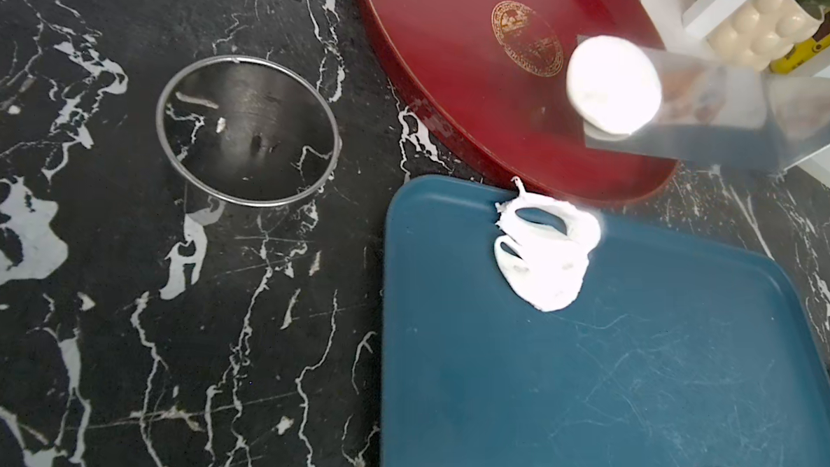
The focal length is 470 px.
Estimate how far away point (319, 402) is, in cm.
20.4
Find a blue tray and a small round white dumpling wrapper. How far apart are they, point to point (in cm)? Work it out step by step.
Blue tray: pixel (552, 421), depth ≈ 25.2 cm
Small round white dumpling wrapper: pixel (613, 83), depth ≈ 27.6 cm
Difference in the image plane ≈ 18.1 cm
Depth difference = 27.6 - 25.2 = 2.4 cm
Straight-line distance = √(difference in the image plane² + depth difference²) = √(18.1² + 2.4²) = 18.3 cm
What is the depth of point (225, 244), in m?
0.210
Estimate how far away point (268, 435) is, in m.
0.190
